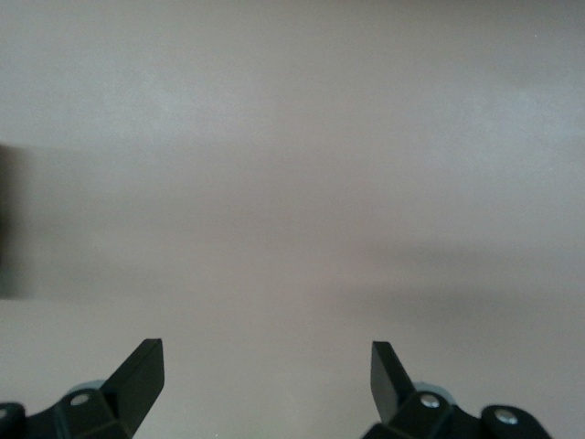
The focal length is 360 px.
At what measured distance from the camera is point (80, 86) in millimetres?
531

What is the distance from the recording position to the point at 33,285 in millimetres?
585

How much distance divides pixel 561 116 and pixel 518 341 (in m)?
0.360

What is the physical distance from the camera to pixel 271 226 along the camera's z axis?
22.00 inches

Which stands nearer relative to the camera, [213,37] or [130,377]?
[130,377]

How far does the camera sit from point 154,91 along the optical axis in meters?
0.530

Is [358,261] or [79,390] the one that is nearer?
[79,390]

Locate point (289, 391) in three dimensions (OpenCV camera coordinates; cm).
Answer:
(-1.0, 29.3, 60.4)

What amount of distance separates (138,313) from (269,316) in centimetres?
21.9

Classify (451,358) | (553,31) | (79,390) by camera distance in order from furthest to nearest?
1. (451,358)
2. (553,31)
3. (79,390)

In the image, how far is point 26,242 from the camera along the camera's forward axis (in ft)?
1.880

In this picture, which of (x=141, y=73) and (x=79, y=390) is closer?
(x=79, y=390)

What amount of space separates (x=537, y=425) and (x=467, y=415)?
1.8 centimetres

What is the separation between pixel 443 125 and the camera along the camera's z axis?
52.7 centimetres

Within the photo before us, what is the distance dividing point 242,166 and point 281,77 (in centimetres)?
14.4

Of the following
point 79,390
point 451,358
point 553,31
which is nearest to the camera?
point 79,390

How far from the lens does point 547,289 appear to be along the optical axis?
56.3cm

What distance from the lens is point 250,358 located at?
59.6 cm

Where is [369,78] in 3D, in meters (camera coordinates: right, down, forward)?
(0.110, -0.210, 0.519)

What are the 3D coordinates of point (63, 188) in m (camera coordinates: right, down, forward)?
(-0.368, -0.051, 0.557)

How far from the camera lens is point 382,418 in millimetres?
134

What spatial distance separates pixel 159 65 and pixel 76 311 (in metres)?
0.424

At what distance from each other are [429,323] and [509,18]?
1.546 feet
